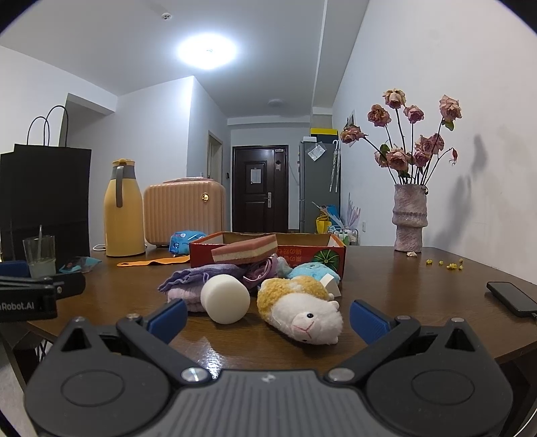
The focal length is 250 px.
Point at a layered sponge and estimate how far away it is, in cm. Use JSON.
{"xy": [246, 252], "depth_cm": 39.9}
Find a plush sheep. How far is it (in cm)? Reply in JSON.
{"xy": [298, 310], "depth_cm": 25.3}
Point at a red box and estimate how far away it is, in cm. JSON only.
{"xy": [296, 255], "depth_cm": 48.6}
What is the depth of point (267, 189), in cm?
502.9
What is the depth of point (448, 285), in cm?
41.8
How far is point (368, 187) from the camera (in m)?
1.982
